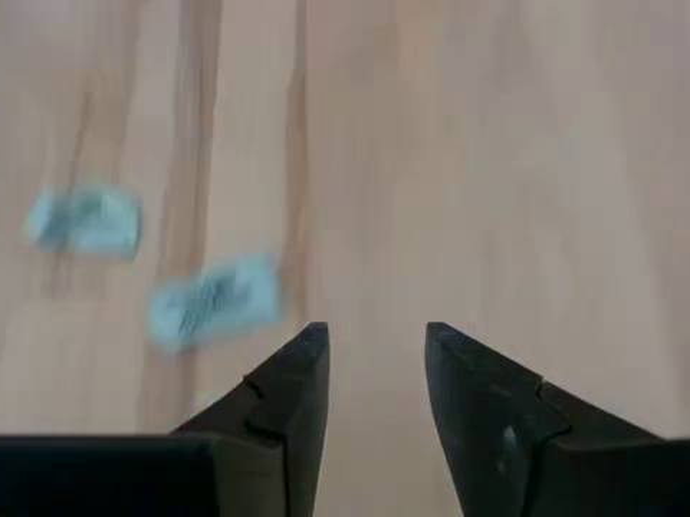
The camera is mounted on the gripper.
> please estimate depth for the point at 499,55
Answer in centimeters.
22.8
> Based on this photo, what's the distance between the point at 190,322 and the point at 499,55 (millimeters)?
191
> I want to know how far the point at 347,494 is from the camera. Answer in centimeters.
17.4
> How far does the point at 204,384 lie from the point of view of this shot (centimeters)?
19.0
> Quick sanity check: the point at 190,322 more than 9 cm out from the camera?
yes
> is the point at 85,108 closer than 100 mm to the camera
no
